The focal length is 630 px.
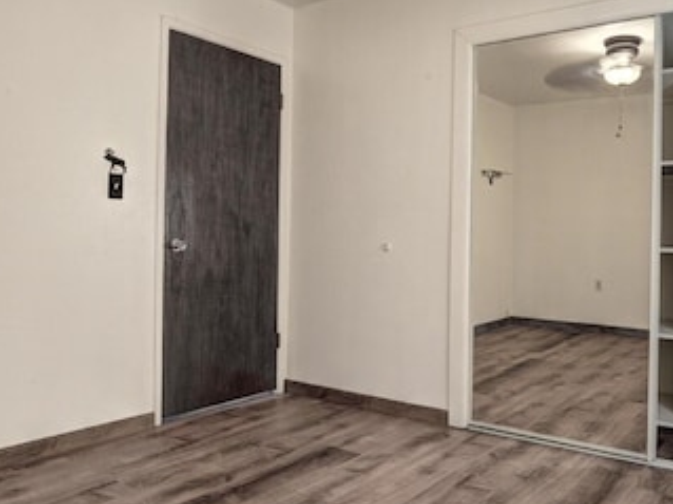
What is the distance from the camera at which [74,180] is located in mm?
3271

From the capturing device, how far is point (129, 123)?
11.4ft

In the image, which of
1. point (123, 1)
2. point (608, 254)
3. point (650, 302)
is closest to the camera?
point (650, 302)

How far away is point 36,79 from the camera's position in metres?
3.11

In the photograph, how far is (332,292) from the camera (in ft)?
13.7

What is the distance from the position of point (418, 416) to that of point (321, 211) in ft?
4.82

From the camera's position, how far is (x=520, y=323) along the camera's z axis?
4609 mm

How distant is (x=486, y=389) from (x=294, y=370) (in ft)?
4.28

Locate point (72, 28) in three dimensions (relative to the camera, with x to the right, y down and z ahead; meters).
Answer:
(-1.29, -1.11, 3.24)

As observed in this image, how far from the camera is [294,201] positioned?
441cm

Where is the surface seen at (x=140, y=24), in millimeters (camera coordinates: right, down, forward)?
(-1051, -1243, 3523)

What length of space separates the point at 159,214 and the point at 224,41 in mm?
1170

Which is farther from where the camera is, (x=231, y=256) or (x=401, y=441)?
(x=231, y=256)

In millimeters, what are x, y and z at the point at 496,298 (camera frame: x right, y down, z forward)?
(1140, 324, 4360)

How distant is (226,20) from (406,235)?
1.74 m

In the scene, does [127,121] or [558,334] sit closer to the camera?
[127,121]

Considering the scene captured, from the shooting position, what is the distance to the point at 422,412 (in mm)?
3699

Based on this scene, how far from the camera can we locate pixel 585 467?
2.91 meters

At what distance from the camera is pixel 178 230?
3731mm

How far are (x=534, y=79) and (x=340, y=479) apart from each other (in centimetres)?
275

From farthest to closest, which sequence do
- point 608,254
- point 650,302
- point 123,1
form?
point 608,254, point 123,1, point 650,302

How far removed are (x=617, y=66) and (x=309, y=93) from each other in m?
1.99

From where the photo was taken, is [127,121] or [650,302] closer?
[650,302]
